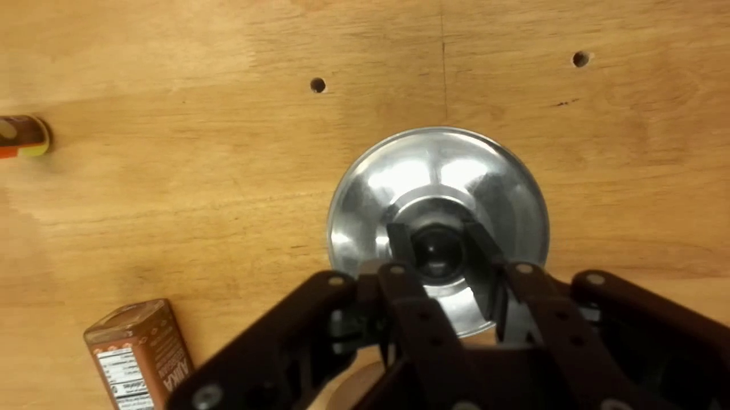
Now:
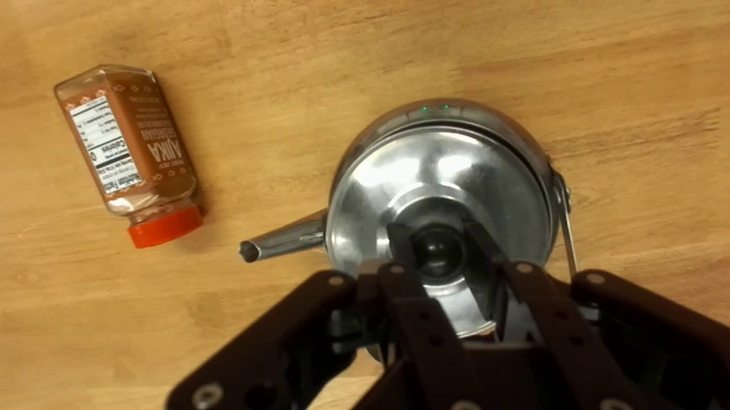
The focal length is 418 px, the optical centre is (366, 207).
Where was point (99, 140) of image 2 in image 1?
[122, 378]
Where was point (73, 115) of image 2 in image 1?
[99, 357]
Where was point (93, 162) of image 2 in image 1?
[114, 393]
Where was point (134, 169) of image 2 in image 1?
[151, 403]
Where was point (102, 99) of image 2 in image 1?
[128, 350]
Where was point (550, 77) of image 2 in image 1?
hidden
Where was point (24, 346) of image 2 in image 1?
out of view
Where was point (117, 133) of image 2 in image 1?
[139, 376]
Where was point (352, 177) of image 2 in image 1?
moved
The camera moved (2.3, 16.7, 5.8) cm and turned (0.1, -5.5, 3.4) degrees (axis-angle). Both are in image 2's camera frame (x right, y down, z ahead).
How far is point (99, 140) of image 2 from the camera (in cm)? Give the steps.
Same point in image 1: (122, 378)
Lens distortion: small
Without the rotation = (122, 378) rotated by (-0.1, 5.5, -3.4) degrees = (183, 383)
Shift in y = 383 - 140 = 243 px
Pixels from centre = 383 - 207 = 176 px
Depth = (focal length * move down - pixels from centre * move ahead) / shift = (418 * 16.7 - 176 * 5.8) / 243 = (6980.6 - 1020.8) / 243 = 5959.8 / 243 = 24.5 cm
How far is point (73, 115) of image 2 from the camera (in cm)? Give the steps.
Same point in image 1: (99, 357)
Lens distortion: small
Without the rotation = (99, 357) rotated by (-0.1, 5.5, -3.4) degrees = (161, 364)
Shift in y = 364 - 115 = 249 px
Pixels from centre = 364 - 207 = 157 px
Depth = (focal length * move down - pixels from centre * move ahead) / shift = (418 * 16.7 - 157 * 5.8) / 249 = (6980.6 - 910.6) / 249 = 6070 / 249 = 24.4 cm
